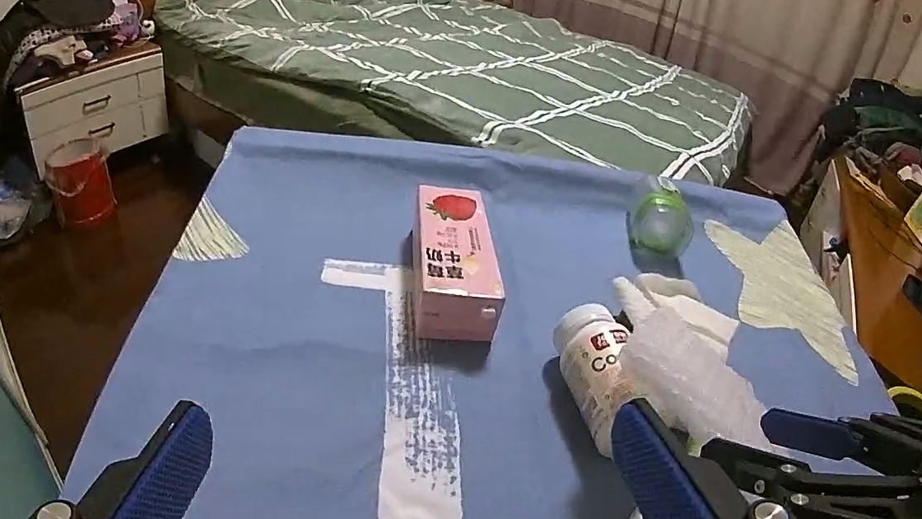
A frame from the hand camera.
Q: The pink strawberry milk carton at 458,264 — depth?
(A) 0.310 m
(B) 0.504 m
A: A
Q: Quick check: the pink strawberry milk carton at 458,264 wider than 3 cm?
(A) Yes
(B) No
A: A
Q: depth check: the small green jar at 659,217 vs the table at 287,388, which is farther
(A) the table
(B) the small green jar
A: B
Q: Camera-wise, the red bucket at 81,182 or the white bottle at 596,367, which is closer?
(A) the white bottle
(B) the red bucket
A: A
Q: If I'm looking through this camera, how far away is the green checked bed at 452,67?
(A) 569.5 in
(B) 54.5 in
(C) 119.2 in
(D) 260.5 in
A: B
